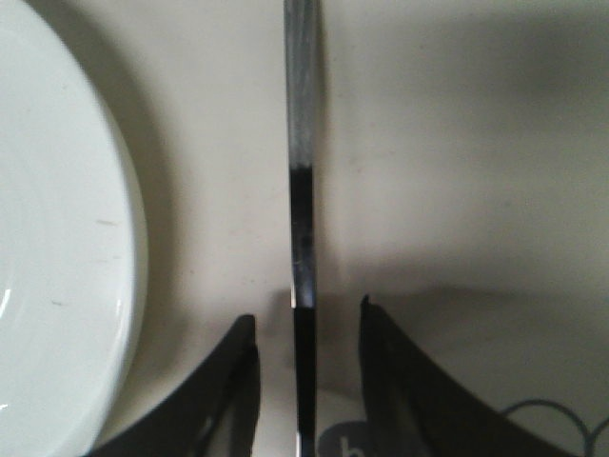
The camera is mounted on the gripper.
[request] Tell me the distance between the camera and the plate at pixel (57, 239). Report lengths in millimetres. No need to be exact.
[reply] 147 mm
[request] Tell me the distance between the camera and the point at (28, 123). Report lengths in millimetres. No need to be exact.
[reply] 150 mm
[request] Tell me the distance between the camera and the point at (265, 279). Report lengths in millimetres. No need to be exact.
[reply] 133 mm
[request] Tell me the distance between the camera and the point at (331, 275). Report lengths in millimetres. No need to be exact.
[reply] 129 mm
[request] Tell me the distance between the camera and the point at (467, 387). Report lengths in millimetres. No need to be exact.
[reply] 119 mm
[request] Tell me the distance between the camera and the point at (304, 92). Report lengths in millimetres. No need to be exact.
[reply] 131 mm
